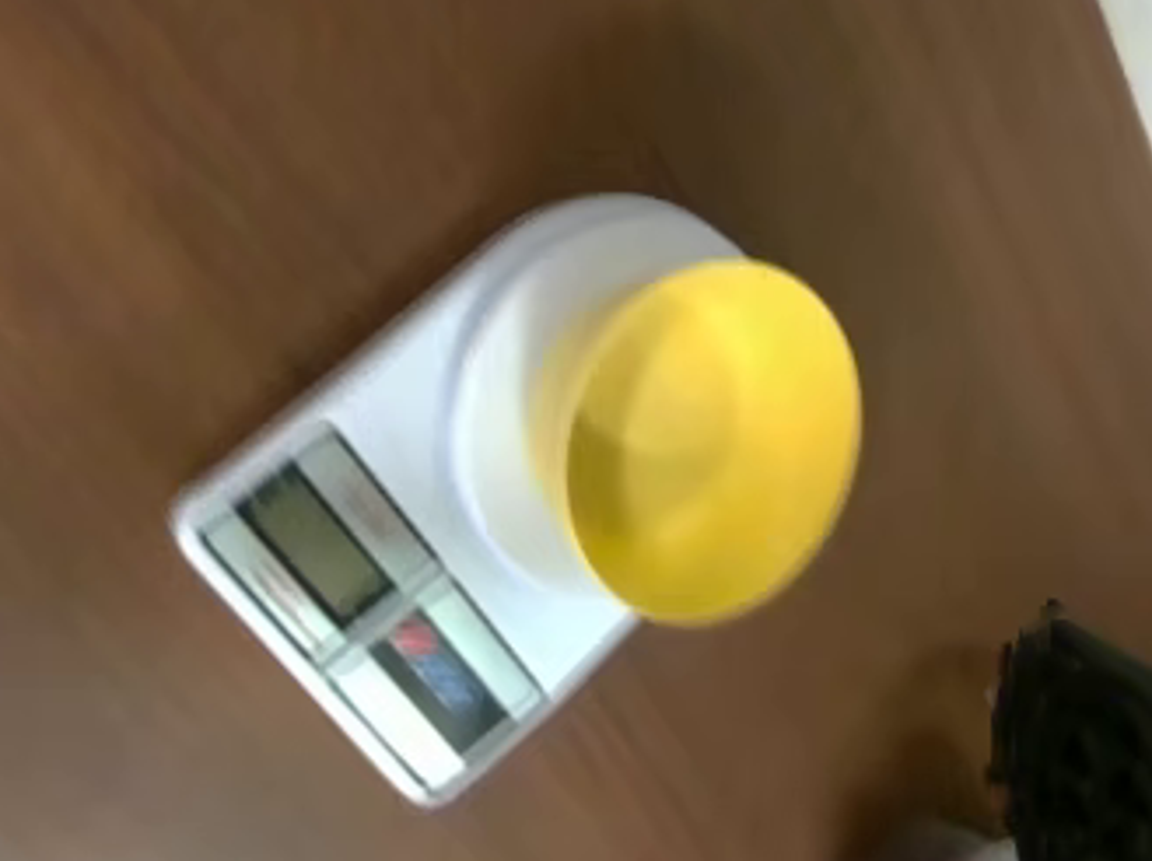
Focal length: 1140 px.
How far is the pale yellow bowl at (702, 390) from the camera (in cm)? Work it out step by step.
Physical size ≈ 11.3 cm
Edges: (565, 517), (853, 365)
Apparent size = √((853 - 565)² + (517 - 365)²) = 326 px
Distance = focal length × physical size / apparent size = 1140 × 11.3 / 326 = 39.5 cm
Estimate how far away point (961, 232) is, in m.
0.531
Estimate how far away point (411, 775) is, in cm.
41.0
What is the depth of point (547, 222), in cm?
40.5
